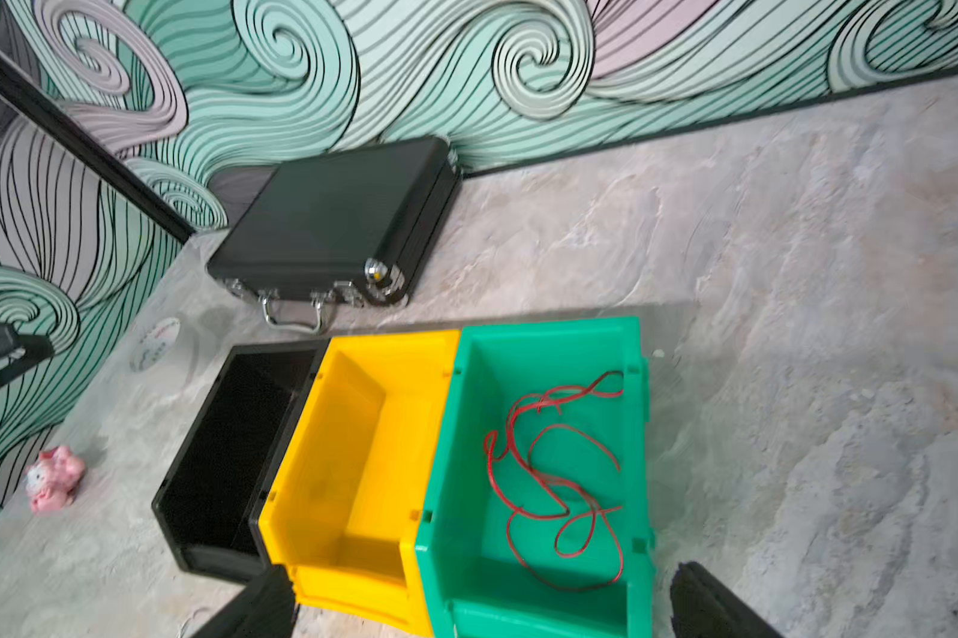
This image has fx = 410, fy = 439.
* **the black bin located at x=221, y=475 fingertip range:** 35.3 centimeters
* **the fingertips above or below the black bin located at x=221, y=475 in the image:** below
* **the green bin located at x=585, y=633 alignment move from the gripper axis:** 5.5 centimeters to the right, 12.4 centimeters down
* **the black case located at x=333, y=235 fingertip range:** 42.2 centimeters
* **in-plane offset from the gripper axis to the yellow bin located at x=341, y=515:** 10.9 centimeters to the left, 16.8 centimeters down
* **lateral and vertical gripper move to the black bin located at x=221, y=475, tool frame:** 22.7 centimeters to the left, 16.4 centimeters down
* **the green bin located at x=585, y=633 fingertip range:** 14.9 centimeters
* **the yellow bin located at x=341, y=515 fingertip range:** 26.6 centimeters
